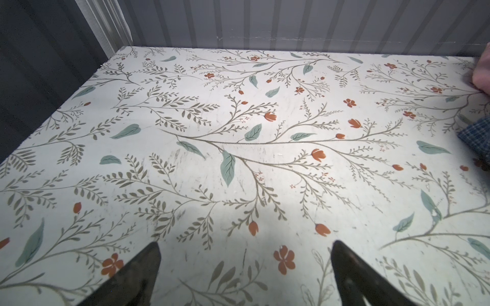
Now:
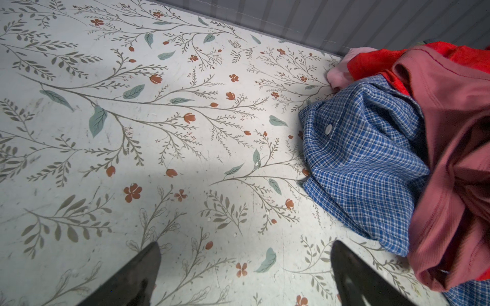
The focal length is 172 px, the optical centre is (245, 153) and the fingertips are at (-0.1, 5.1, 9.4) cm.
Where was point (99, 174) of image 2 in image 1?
[242, 232]
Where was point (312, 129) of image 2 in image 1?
out of view
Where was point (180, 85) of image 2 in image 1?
[295, 119]
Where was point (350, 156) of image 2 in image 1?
out of view
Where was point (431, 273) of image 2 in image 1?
out of view
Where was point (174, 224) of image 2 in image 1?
out of view
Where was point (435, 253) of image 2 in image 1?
out of view
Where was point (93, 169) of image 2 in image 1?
[235, 226]
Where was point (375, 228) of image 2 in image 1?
out of view
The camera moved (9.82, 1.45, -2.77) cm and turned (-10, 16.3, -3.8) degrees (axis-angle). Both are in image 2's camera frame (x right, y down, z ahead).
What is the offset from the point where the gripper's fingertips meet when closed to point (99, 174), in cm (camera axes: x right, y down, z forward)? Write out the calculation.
Same point in image 1: (242, 232)
Lens distortion: small
With the camera's turn undone = (242, 232) rotated by (10, -16.3, 3.8) degrees = (189, 199)
Parallax in x = 189 - 99 = 90 px
Pixels from centre = 189 - 245 = -56 px
Depth = (focal length · move right - pixels from centre · move ahead) / parallax = (172 · 9.82 - (-56) · (-2.77)) / 90 = (1689.04 - 155.12) / 90 = 1533.92 / 90 = 17.0 cm
Right of the camera = (x - centre x) · depth / focal length = (99 - 245) · 17.0 / 172 = -14.4 cm
Down from the camera = (y - centre y) · depth / focal length = (174 - 153) · 17.0 / 172 = 2.1 cm
Offset = (right, down, depth) - fingertips = (-14.4, 2.1, 17.0) - (-0.1, 5.1, 9.4) = (-14.3, -3.0, 7.6) cm
Between the fingers? no
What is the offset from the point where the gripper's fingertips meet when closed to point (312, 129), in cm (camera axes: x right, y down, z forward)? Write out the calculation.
Same point in image 1: out of view, so can't triangulate
Estimated depth ≈ 23.9 cm
Right of the camera ≈ 9.3 cm
Down from the camera ≈ -3.1 cm
Offset = (right, down, depth) - fingertips = (9.3, -3.1, 23.9) - (-0.1, 5.1, 9.4) = (9.4, -8.2, 14.5) cm
Between the fingers? no
